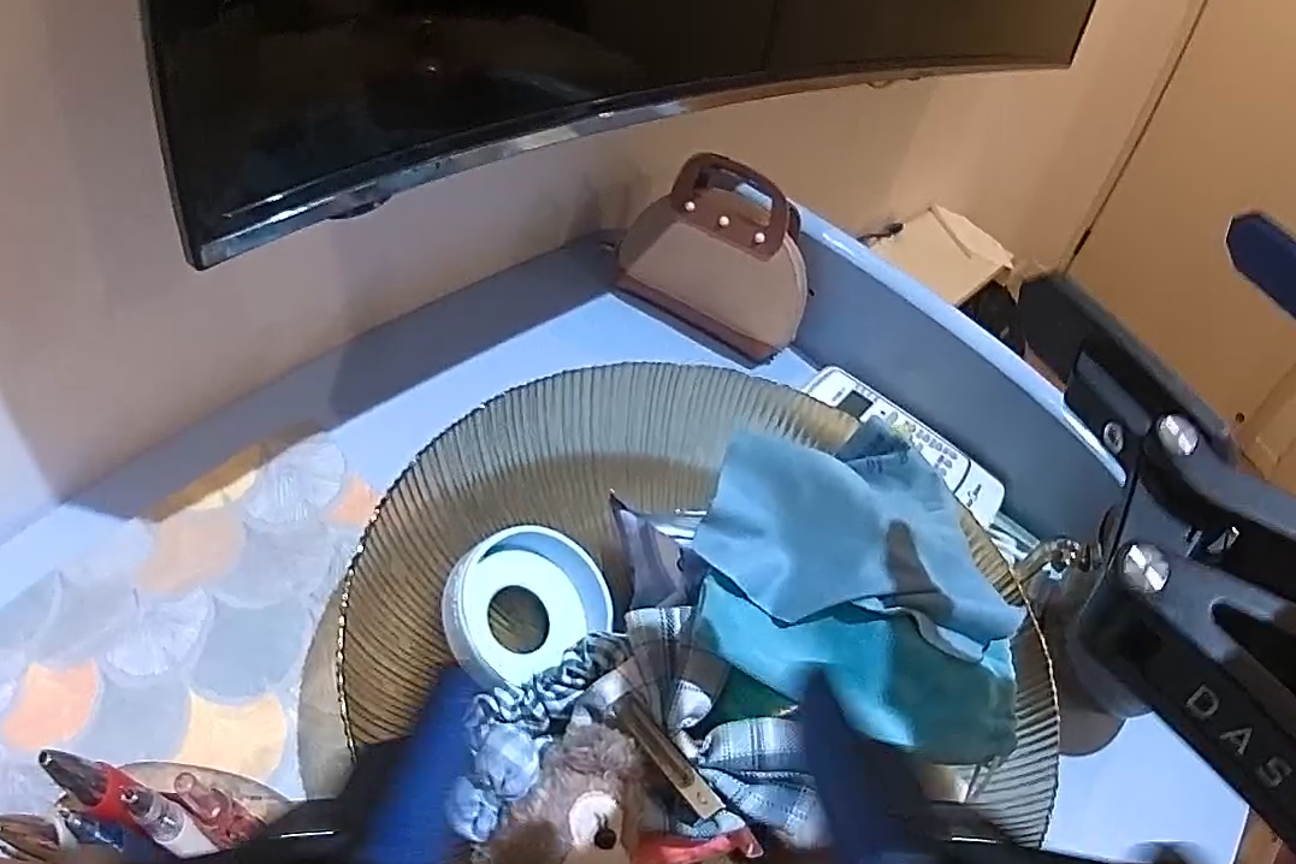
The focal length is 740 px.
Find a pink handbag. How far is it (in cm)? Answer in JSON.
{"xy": [720, 264], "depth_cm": 40.5}
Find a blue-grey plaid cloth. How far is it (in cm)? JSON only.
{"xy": [635, 721], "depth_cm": 21.9}
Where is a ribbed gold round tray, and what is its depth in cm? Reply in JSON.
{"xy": [503, 444], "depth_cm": 29.1}
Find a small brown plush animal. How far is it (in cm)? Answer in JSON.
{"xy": [578, 817], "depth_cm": 19.2}
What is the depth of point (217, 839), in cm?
12.2
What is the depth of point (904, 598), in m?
0.23
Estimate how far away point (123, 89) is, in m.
0.20
